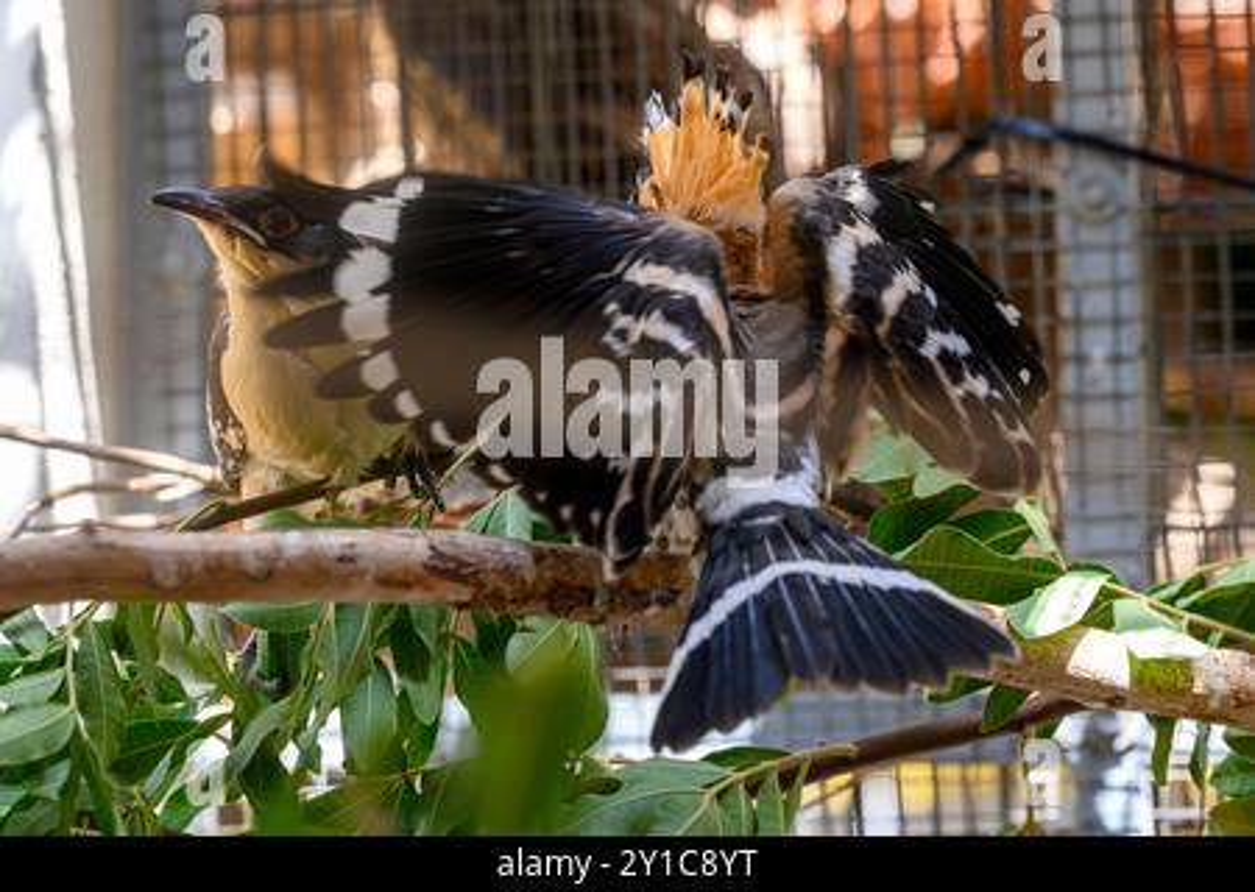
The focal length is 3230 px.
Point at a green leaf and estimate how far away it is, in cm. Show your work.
Pixel: (977, 567)
Endpoints: (904, 553), (1052, 581)
Apparent size = √((1052 - 904)² + (581 - 553)²) = 151 px
Actual size ≈ 4.5 cm
Depth = focal length · actual size / apparent size = 3230 · 4.5 / 151 = 96.3 cm
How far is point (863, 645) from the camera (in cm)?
86.4
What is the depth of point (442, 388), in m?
0.904
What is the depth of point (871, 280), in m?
0.993
